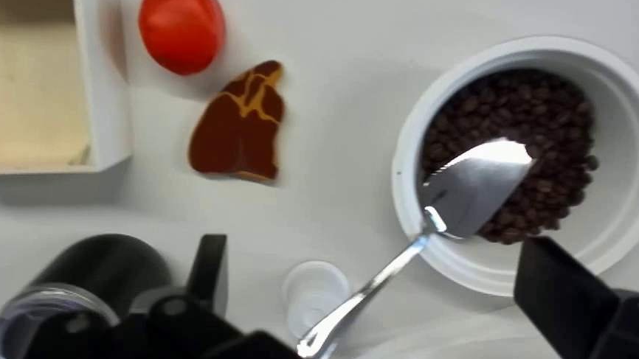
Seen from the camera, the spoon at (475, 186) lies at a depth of thirty-six centimetres.
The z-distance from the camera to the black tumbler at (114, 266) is thirty-four centimetres.
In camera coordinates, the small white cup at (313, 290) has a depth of forty centimetres.
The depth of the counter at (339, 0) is thirty-six centimetres.
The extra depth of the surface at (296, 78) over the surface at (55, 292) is eight centimetres.
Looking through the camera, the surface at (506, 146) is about thirty-six centimetres away.
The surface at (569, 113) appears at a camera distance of thirty-six centimetres.
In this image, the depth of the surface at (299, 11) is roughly thirty-six centimetres.
